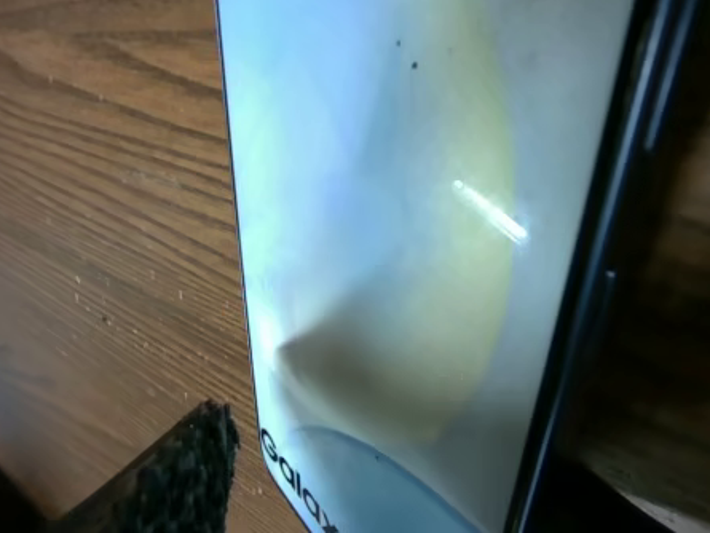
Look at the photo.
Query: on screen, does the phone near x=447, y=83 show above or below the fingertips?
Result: The phone near x=447, y=83 appears above the fingertips in the image.
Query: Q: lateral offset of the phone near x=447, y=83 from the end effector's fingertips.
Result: Should be 0.4in right.
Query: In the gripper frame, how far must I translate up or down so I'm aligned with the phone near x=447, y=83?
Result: Jog 2.5in up.
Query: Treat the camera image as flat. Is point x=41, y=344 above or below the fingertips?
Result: In the camera image, point x=41, y=344 is above the fingertips.
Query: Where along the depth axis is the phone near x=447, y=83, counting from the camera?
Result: Around 2.6in.
